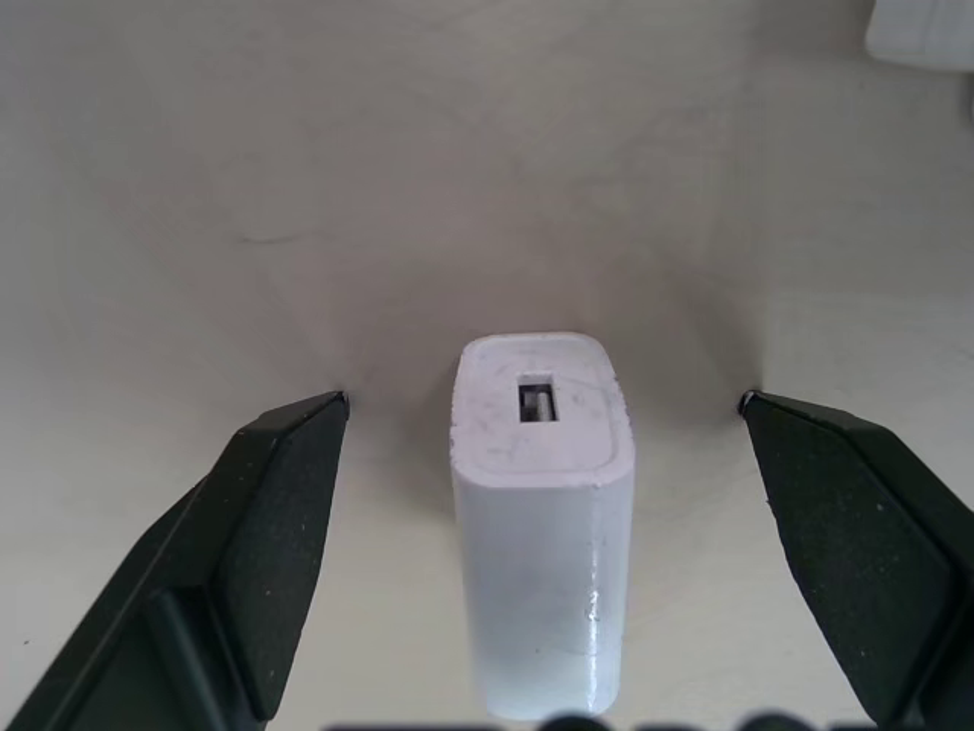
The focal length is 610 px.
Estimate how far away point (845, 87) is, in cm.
7.9
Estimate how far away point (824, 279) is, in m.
0.093
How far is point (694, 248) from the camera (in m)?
0.091
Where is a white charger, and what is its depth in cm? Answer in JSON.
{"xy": [539, 564], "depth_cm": 8.0}
